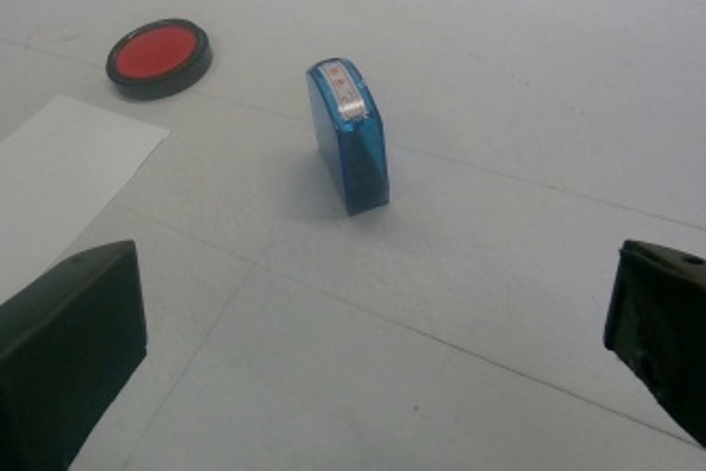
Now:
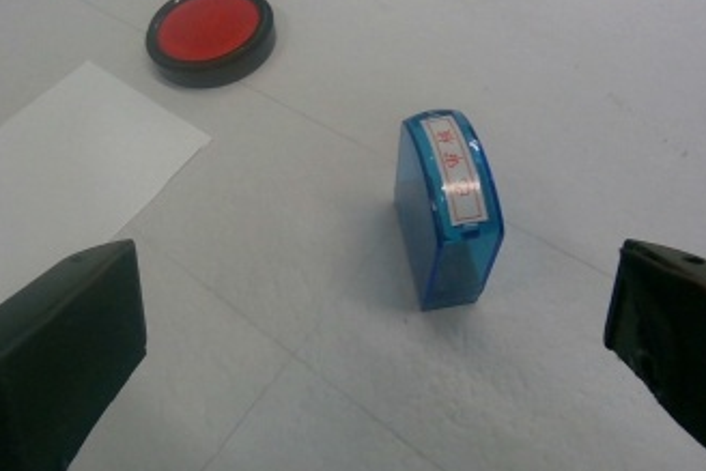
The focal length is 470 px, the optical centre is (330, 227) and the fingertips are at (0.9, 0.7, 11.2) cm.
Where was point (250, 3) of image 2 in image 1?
[188, 30]
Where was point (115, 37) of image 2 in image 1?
[79, 74]
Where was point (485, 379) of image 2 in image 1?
[402, 251]
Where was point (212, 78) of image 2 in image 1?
[164, 89]
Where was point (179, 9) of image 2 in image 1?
[132, 42]
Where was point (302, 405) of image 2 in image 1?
[266, 295]
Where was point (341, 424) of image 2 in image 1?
[298, 301]
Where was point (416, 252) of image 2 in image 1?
[334, 168]
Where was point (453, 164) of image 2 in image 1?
[340, 85]
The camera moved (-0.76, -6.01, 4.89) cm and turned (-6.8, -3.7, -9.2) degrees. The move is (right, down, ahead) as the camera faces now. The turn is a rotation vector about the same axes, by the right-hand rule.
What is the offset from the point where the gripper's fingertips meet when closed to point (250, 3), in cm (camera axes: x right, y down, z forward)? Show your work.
Same point in image 1: (188, 30)
Lens distortion: small
Corrected for the turn = (188, 30) rotated by (6.8, 3.7, 9.2) degrees = (252, -55)
Parallax in y = -55 − 3 = -58 px
Pixels from centre = -55 − 227 = -282 px
Depth = (focal length × move down − pixels from centre × move ahead) ÷ parallax = (470 × (-6.01) − (-282) × 4.89) ÷ (-58) = (-2824.7 − (-1378.98)) ÷ (-58) = -1445.72 ÷ (-58) = 24.9 cm
Right of the camera = (x − centre x) × depth ÷ focal length = (250 − 330) × 24.9 ÷ 470 = -4.2 cm
Down from the camera = (y − centre y) × depth ÷ focal length = (3 − 227) × 24.9 ÷ 470 = -11.9 cm
From the fingertips = (right, down, depth) − fingertips = (-4.2, -11.9, 24.9) − (0.9, 0.7, 11.2) = (-5.1, -12.6, 13.7) cm
Between the fingers? no
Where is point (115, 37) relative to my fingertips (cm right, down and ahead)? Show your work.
Same point in image 1: (79, 74)
Lens distortion: small
Corrected for the turn = (79, 74) rotated by (6.8, 3.7, 9.2) degrees = (137, -22)
Parallax in y = -22 − 37 = -59 px
Pixels from centre = -22 − 227 = -249 px
Depth = (focal length × move down − pixels from centre × move ahead) ÷ parallax = (470 × (-6.01) − (-249) × 4.89) ÷ (-59) = (-2824.7 − (-1217.61)) ÷ (-59) = -1607.09 ÷ (-59) = 27.2 cm
Right of the camera ≈ -12.6 cm
Down from the camera ≈ -11.1 cm
From the fingertips = (right, down, depth) − fingertips = (-12.6, -11.1, 27.2) − (0.9, 0.7, 11.2) = (-13.5, -11.8, 16.0) cm
Between the fingers? no
